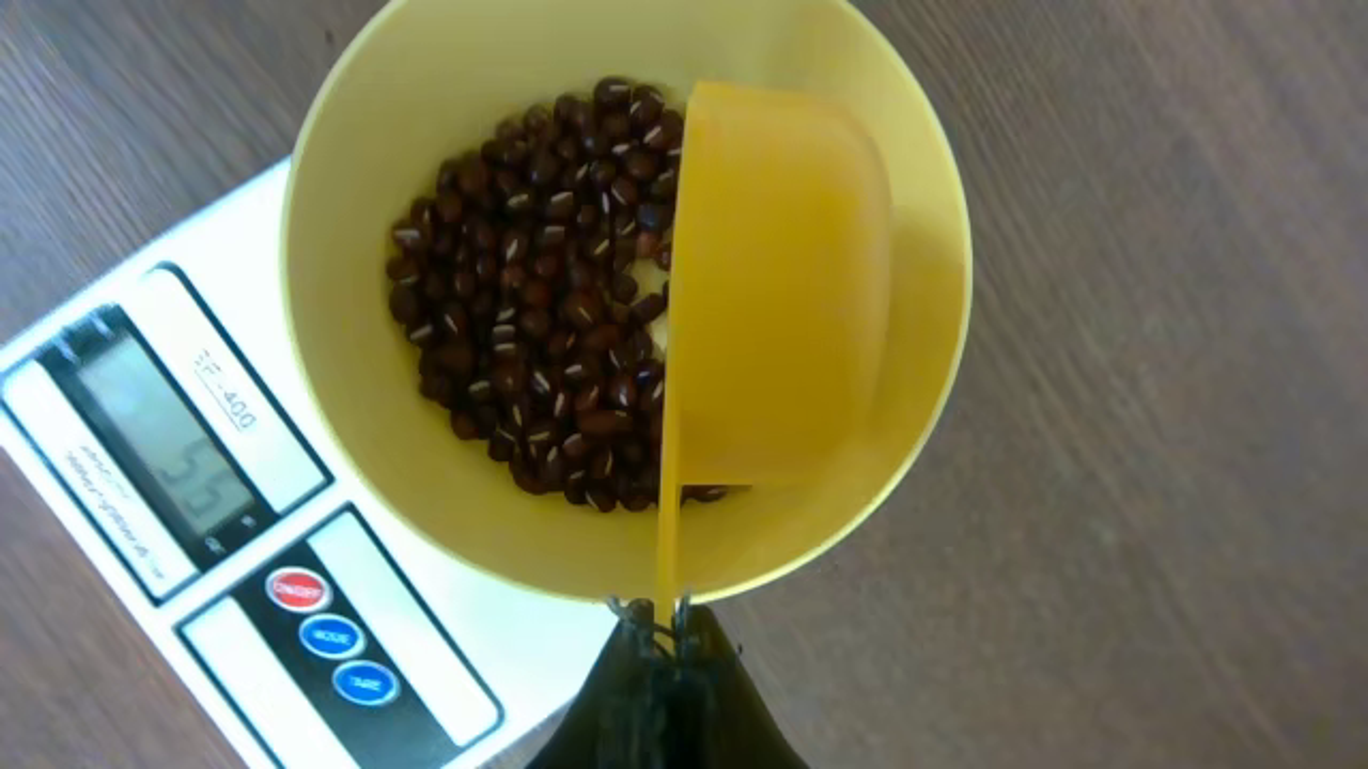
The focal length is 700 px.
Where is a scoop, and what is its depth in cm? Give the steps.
Pixel: (785, 206)
Endpoints: (667, 352), (876, 367)
Size in the image = √((876 − 667)² + (367 − 352)²) = 210 px
Real size ≈ 3.2 cm
Depth = focal length × real size ÷ size in the image = 700 × 3.2 ÷ 210 = 10.7 cm
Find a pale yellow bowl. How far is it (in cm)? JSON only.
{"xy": [449, 65], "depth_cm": 13.3}
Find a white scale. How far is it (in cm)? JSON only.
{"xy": [358, 654], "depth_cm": 17.2}
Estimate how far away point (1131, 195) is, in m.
0.226
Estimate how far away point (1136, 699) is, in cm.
21.9
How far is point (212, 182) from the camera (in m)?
0.191
